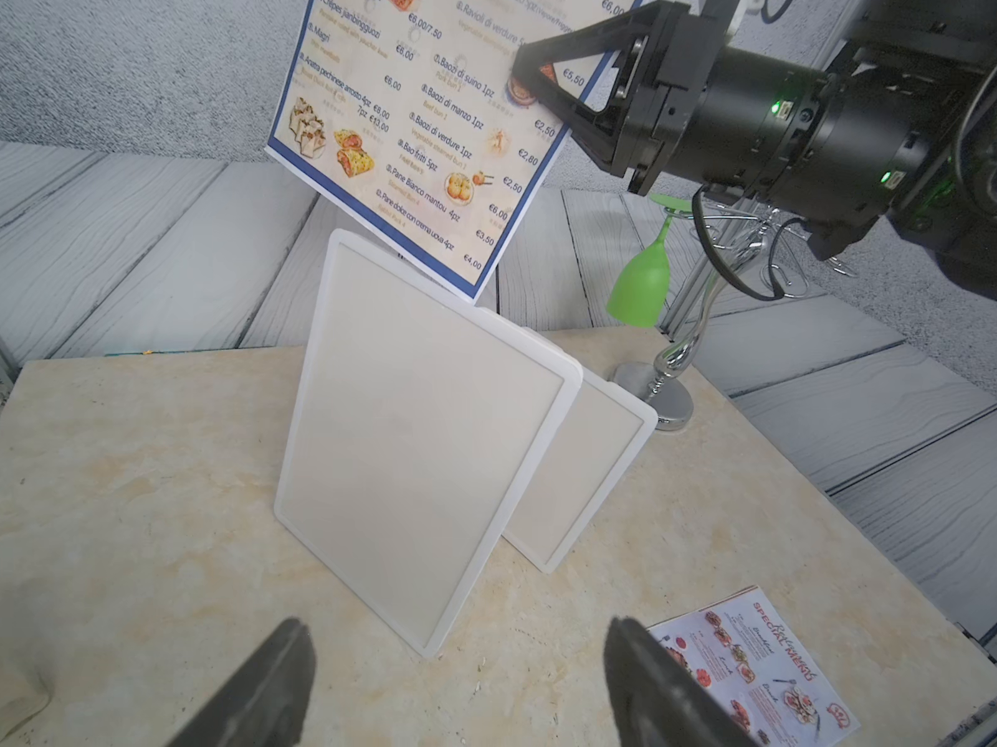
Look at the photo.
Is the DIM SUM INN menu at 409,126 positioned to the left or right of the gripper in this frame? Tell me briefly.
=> Should be left.
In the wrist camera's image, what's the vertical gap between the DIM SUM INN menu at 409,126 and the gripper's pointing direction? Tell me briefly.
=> Just 11.2 centimetres up.
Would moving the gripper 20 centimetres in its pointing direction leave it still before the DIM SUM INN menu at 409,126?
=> yes
